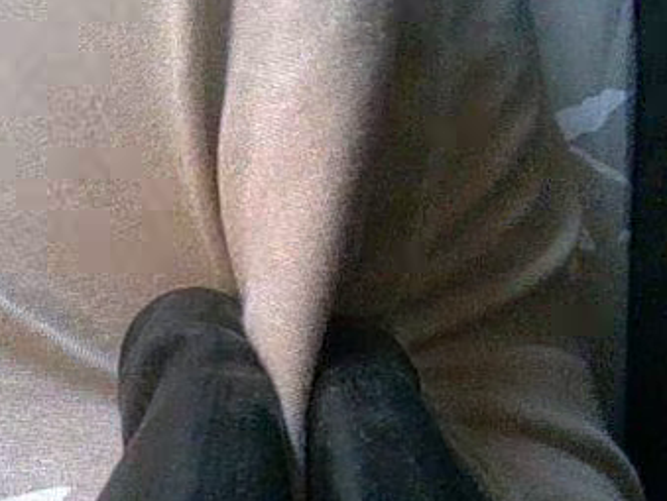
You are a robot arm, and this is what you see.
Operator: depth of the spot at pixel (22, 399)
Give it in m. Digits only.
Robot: 0.106
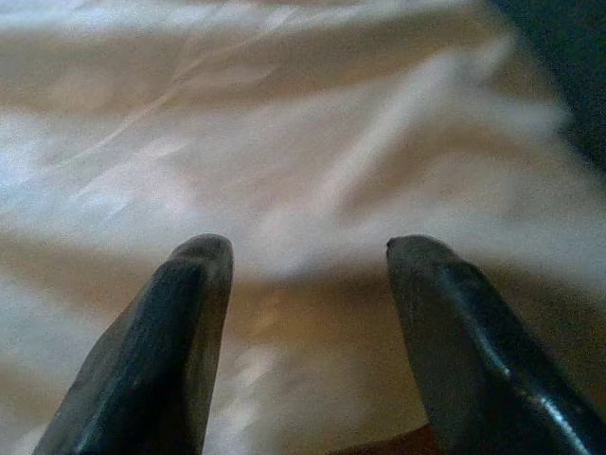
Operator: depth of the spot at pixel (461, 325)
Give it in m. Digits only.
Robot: 0.062
